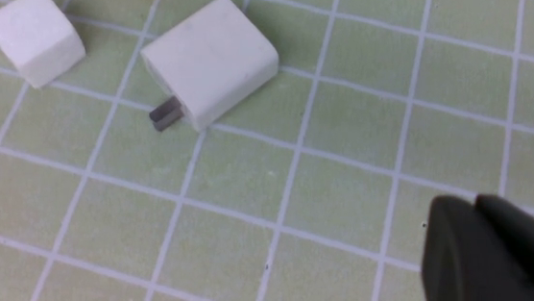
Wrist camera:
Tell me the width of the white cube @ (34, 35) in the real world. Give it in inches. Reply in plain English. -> A grasp on the white cube @ (34, 35) requires a jaw opening of about 1.4 in.
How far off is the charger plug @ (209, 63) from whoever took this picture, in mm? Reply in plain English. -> The charger plug @ (209, 63) lies at roughly 285 mm from the camera.
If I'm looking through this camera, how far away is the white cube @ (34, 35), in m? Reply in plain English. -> The depth of the white cube @ (34, 35) is 0.294 m.
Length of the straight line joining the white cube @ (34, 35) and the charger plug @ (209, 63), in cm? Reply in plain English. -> The estimated distance from the charger plug @ (209, 63) to the white cube @ (34, 35) is 9.0 cm.
